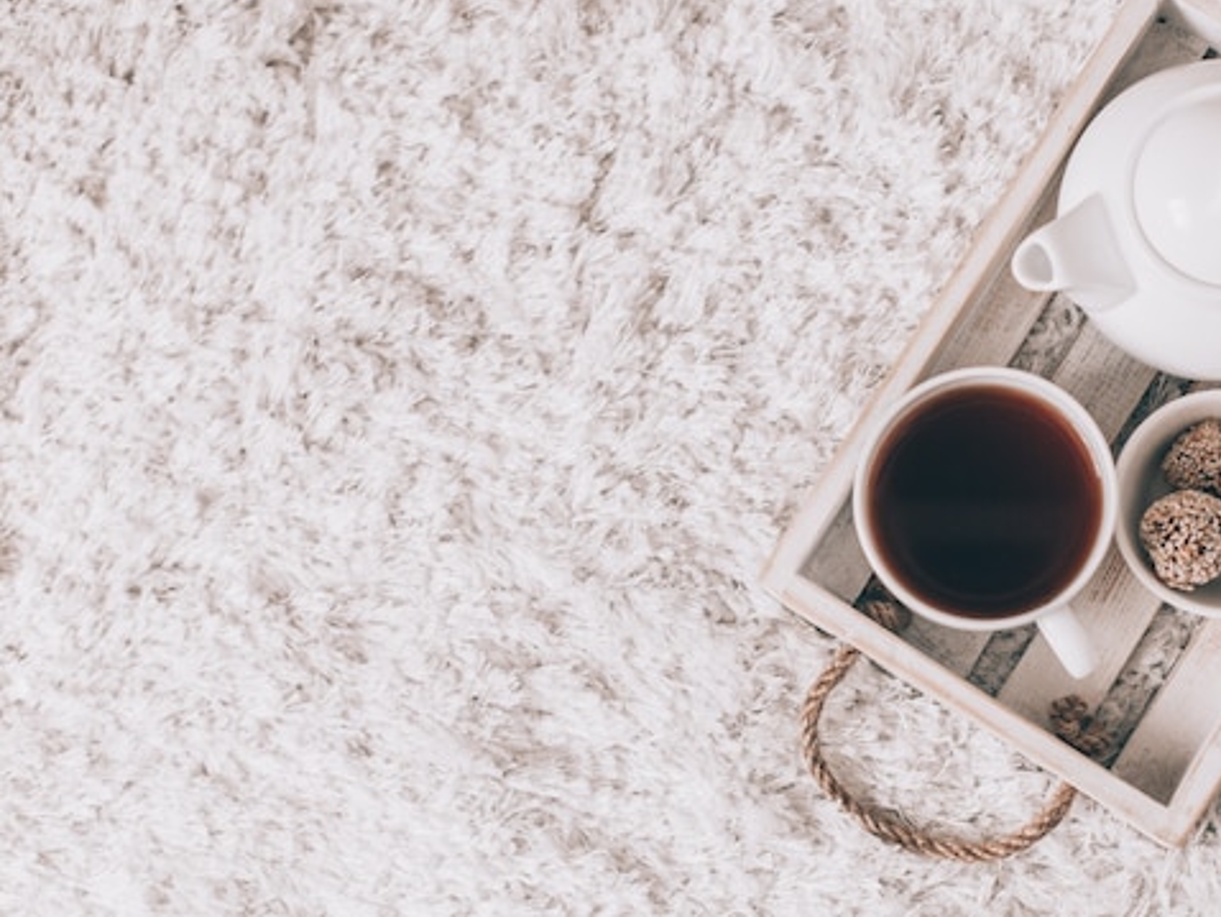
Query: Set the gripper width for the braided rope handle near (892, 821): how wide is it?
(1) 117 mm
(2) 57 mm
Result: 1
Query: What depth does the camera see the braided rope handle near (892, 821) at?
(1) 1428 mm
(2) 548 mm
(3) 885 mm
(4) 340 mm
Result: 3
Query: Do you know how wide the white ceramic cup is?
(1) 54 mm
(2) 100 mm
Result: 2
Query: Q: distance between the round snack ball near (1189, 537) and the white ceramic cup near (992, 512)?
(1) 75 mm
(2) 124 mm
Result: 1
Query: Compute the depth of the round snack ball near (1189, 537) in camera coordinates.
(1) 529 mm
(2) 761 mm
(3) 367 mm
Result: 2
